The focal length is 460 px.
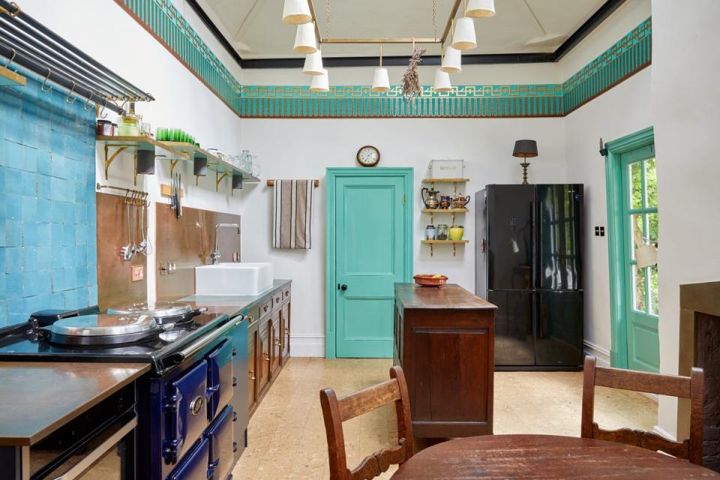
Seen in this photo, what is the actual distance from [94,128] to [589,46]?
4.90 meters

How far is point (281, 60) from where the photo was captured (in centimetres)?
569

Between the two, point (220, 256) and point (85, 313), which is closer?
point (85, 313)

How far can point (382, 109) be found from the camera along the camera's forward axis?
566 centimetres

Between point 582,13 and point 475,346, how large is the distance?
12.3 feet

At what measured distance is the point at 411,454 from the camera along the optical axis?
1.58 metres

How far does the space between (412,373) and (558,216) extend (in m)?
2.86

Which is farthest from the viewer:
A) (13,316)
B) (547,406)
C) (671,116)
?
(547,406)

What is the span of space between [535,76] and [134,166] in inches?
188

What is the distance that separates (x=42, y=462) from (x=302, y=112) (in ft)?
16.4

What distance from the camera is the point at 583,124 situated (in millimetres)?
5152

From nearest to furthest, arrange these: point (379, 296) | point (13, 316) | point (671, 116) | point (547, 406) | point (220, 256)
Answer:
point (13, 316), point (671, 116), point (547, 406), point (220, 256), point (379, 296)

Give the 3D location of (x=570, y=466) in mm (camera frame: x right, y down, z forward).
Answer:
(618, 666, 1340)

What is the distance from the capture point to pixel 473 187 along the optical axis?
5641 mm

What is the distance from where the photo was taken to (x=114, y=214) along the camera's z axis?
9.07ft

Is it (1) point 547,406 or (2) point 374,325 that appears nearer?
(1) point 547,406

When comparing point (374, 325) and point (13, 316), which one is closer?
point (13, 316)

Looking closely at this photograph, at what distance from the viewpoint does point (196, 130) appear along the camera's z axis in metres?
4.23

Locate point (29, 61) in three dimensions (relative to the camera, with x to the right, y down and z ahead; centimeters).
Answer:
(-141, -76, 194)

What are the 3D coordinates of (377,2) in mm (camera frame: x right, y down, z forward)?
(177, -2380, 4574)

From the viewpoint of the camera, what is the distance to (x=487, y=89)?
5.65 m

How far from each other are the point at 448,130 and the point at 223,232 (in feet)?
9.71

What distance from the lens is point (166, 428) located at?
1.83 meters
